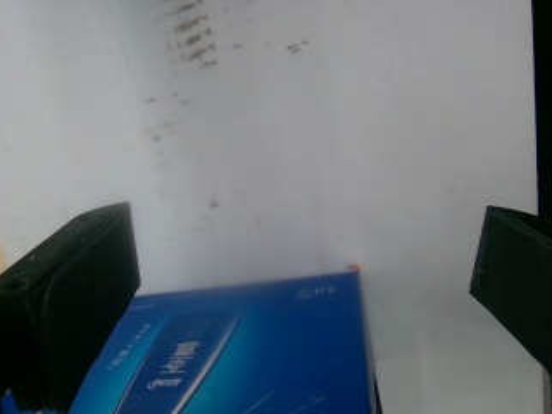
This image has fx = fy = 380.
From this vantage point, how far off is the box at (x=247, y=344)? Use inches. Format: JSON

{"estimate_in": 10.1}

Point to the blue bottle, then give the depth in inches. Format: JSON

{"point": null, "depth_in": null}

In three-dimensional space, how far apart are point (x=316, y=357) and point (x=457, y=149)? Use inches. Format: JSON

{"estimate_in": 7.4}

